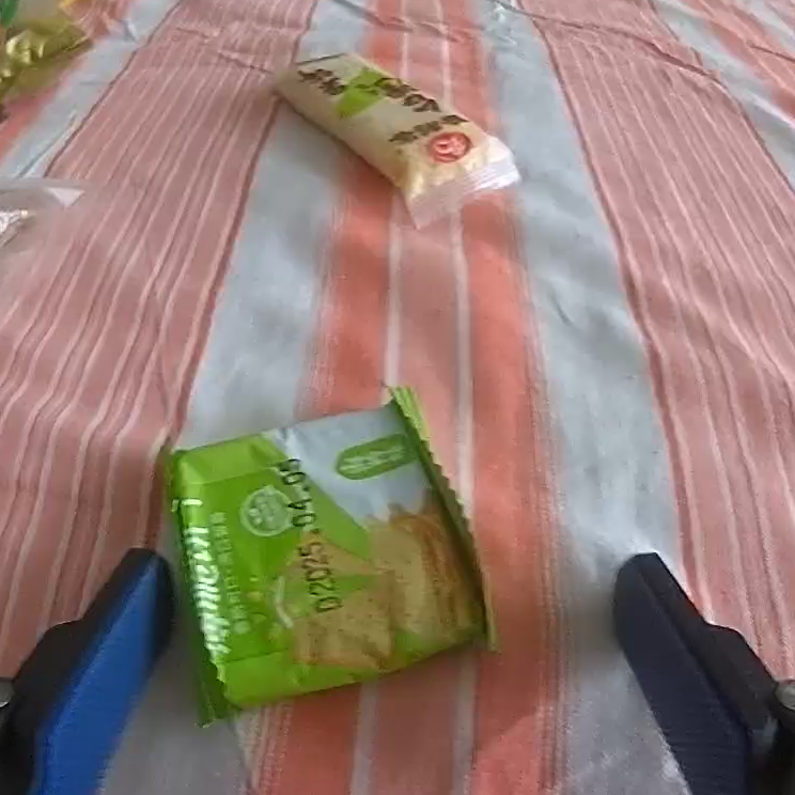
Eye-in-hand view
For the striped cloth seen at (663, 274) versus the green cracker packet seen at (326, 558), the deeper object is the striped cloth.
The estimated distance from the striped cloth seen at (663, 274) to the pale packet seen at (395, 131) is 8.6 centimetres.
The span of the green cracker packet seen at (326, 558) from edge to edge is 4.9 centimetres.
